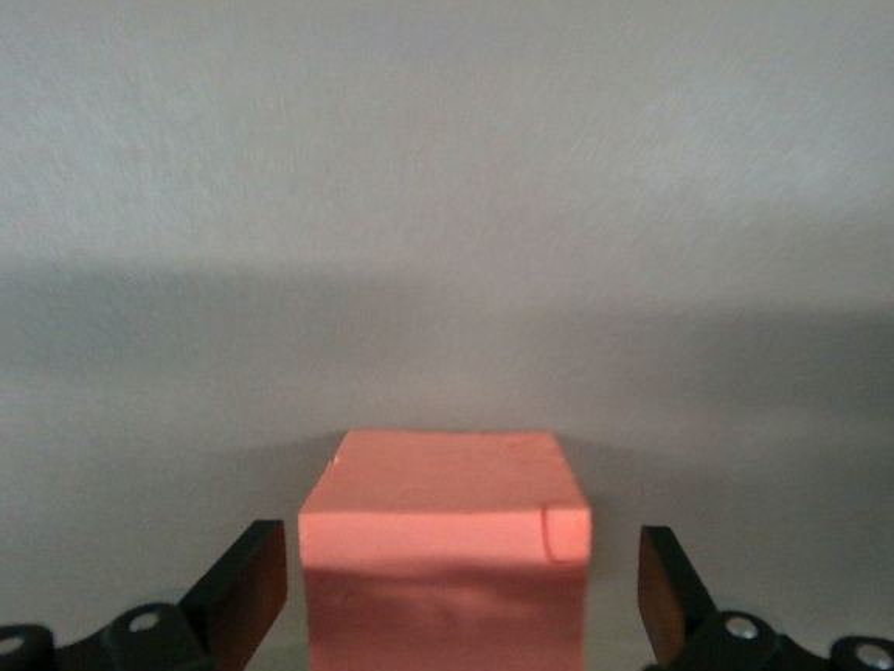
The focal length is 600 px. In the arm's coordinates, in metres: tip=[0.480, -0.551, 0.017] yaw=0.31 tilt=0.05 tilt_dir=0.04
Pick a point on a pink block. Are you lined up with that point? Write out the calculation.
Pink block: pixel (446, 539)
Going straight down, the gripper lands at: (463, 555)
Offset right in the image ≈ -0.003 m
Offset up in the image ≈ 0.021 m
Image right, in the arm's axes = (cos(yaw), sin(yaw)) = (cos(0.31), sin(0.31)) = (0.952, 0.305)
Image up, in the arm's axes = (-sin(yaw), cos(yaw)) = (-0.305, 0.952)
Move = offset right × image right + offset up × image up = -0.003 × (0.952, 0.305) + 0.021 × (-0.305, 0.952) = (-0.009, 0.019) m
Goal = tip + move = (0.480, -0.551) + (-0.009, 0.019) = (0.471, -0.532) m
Length of the move = √((-0.009)² + 0.019²) = 0.021 m
Lined up (within 0.02 m)? 0.021 ≥ 0.02, so no
